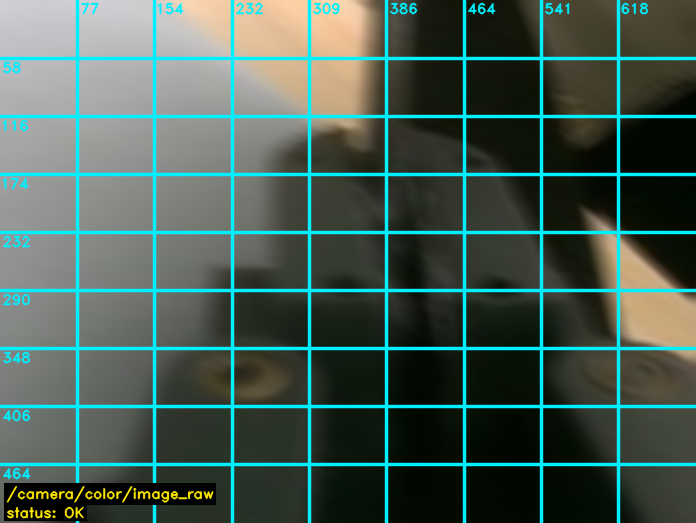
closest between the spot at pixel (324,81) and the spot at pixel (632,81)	The spot at pixel (324,81)
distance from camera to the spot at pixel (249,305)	9 centimeters
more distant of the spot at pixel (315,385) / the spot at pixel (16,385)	The spot at pixel (16,385)
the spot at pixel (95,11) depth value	19 centimeters
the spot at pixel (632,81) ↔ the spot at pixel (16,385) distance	189 centimeters
